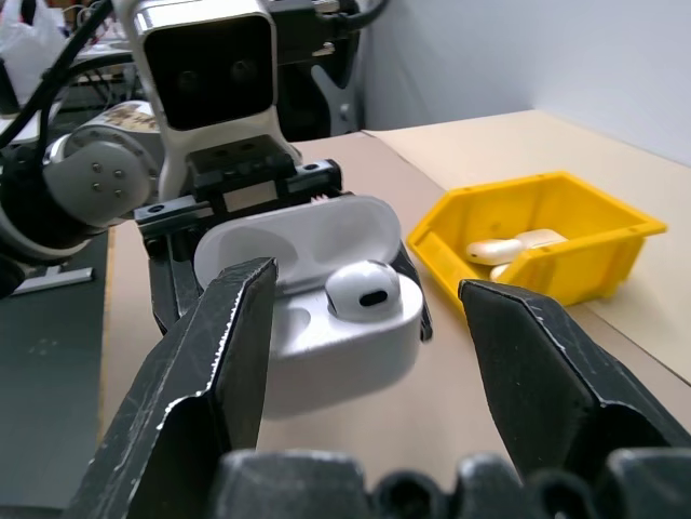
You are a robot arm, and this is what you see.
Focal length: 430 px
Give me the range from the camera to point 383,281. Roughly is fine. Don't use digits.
eleven centimetres
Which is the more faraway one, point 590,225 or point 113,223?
point 590,225
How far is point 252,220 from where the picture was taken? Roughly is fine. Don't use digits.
thirteen centimetres
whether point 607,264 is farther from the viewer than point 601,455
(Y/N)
Y
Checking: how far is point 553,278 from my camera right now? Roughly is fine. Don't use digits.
thirty-two centimetres
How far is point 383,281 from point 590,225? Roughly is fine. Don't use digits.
thirty-six centimetres
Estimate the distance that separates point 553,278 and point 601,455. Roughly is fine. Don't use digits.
twenty-nine centimetres
